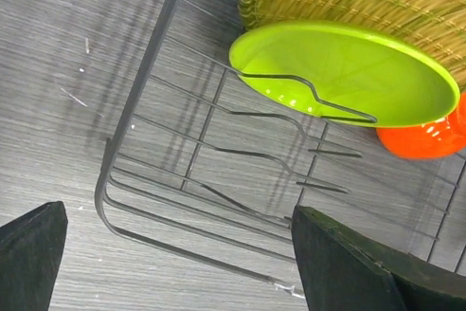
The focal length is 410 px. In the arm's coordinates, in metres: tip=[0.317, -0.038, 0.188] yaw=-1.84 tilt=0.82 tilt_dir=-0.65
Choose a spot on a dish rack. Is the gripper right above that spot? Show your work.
Dish rack: at (219, 158)
Spot straight below the gripper: (94, 158)
Offset right in the image: about 0.104 m
Offset up in the image: about -0.005 m
Image right, in the arm's axes = (cos(yaw), sin(yaw)) = (cos(-1.84), sin(-1.84)) = (-0.266, -0.964)
Image up, in the arm's axes = (-sin(yaw), cos(yaw)) = (0.964, -0.266)
Move = offset right * image right + offset up * image up = 0.104 * (-0.266, -0.964) + (-0.005) * (0.964, -0.266) = (-0.032, -0.099) m
Target = tip + move = (0.317, -0.038) + (-0.032, -0.099) = (0.285, -0.137) m
Distance to move = sqrt((-0.032)^2 + (-0.099)^2) = 0.104 m
Lined up (within 0.02 m)? 0.104 >= 0.02, so no
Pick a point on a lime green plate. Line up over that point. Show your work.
Lime green plate: at (372, 74)
Spot straight below the gripper: (94, 158)
Offset right in the image: about 0.158 m
Offset up in the image: about 0.058 m
Image right, in the arm's axes = (cos(yaw), sin(yaw)) = (cos(-1.84), sin(-1.84)) = (-0.266, -0.964)
Image up, in the arm's axes = (-sin(yaw), cos(yaw)) = (0.964, -0.266)
Move = offset right * image right + offset up * image up = 0.158 * (-0.266, -0.964) + 0.058 * (0.964, -0.266) = (0.014, -0.168) m
Target = tip + move = (0.317, -0.038) + (0.014, -0.168) = (0.331, -0.206) m
Distance to move = sqrt(0.014^2 + (-0.168)^2) = 0.169 m
Already lined up (within 0.02 m)? 0.169 >= 0.02, so no
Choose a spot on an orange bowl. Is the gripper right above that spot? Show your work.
Orange bowl: at (428, 140)
Spot straight below the gripper: (94, 158)
Offset right in the image: about 0.276 m
Offset up in the image: about 0.009 m
Image right, in the arm's axes = (cos(yaw), sin(yaw)) = (cos(-1.84), sin(-1.84)) = (-0.266, -0.964)
Image up, in the arm's axes = (-sin(yaw), cos(yaw)) = (0.964, -0.266)
Move = offset right * image right + offset up * image up = 0.276 * (-0.266, -0.964) + 0.009 * (0.964, -0.266) = (-0.065, -0.268) m
Target = tip + move = (0.317, -0.038) + (-0.065, -0.268) = (0.252, -0.306) m
Distance to move = sqrt((-0.065)^2 + (-0.268)^2) = 0.276 m
Lined up (within 0.02 m)? 0.276 >= 0.02, so no
